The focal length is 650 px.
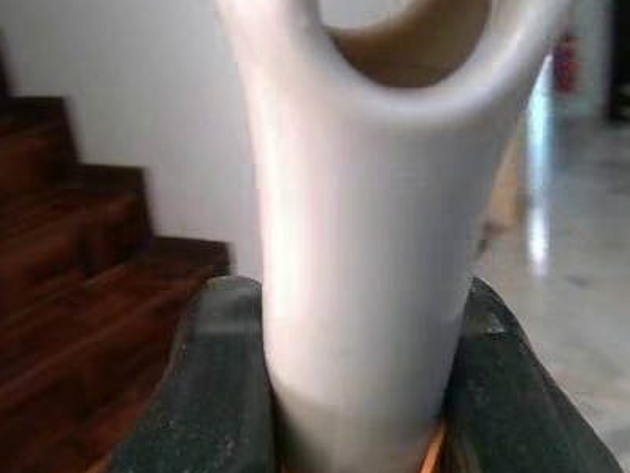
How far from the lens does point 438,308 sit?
61 millimetres

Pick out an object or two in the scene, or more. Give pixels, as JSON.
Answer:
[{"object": "broom handle", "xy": [370, 203]}]

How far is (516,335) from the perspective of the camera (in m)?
0.076

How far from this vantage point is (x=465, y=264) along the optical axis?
62mm

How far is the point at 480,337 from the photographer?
0.243 ft

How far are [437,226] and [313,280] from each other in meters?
0.012

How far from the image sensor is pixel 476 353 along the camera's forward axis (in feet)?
0.236

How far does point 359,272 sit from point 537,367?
0.027 m

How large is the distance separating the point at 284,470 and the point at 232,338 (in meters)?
0.016

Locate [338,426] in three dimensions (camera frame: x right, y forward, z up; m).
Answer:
(0.002, 0.065, -0.019)

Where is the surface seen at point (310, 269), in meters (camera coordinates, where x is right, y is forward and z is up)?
(0.000, 0.059, -0.003)

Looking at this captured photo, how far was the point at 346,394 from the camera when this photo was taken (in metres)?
0.063

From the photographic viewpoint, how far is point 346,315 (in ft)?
0.195

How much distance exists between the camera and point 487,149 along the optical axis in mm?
61
